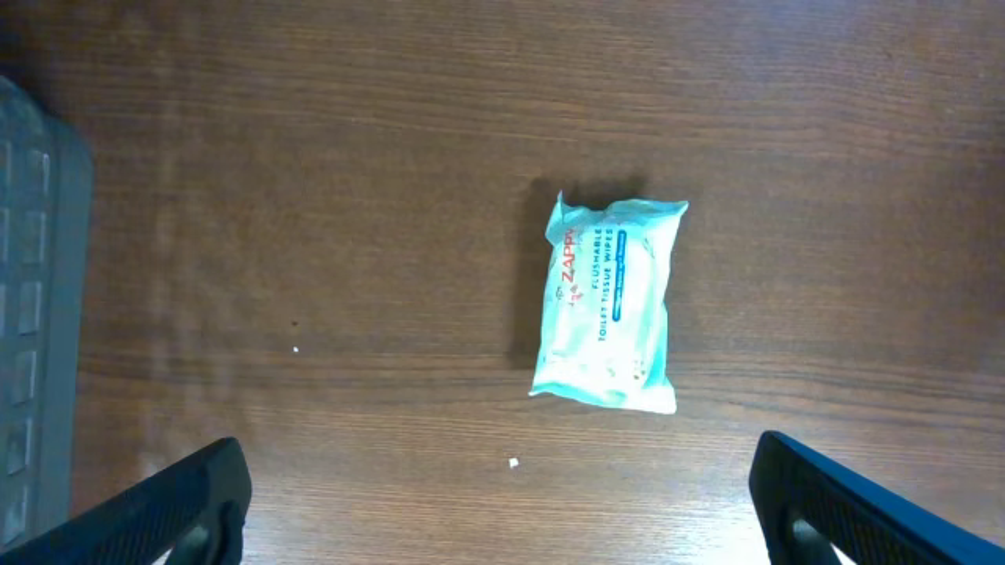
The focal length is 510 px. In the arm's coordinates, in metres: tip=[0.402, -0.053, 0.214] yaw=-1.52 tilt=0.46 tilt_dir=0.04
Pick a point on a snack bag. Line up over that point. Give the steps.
Snack bag: at (602, 358)
Spot straight below the gripper: (500, 338)
Error right in the picture ≈ 0.056 m
Error up in the picture ≈ -0.007 m
Picture right, in the arm's axes = (cos(yaw), sin(yaw)) = (cos(-1.52), sin(-1.52)) = (0.051, -0.999)
Picture up, in the arm's axes = (-sin(yaw), cos(yaw)) = (0.999, 0.051)
Move = error right × picture right + error up × picture up = 0.056 × (0.051, -0.999) + (-0.007) × (0.999, 0.051) = (-0.004, -0.056) m
Goal = tip + move = (0.402, -0.053) + (-0.004, -0.056) = (0.398, -0.109) m
Length of the move = √((-0.004)² + (-0.056)²) = 0.056 m
Lined up before moving (within 0.02 m)? 0.056 ≥ 0.02, so no
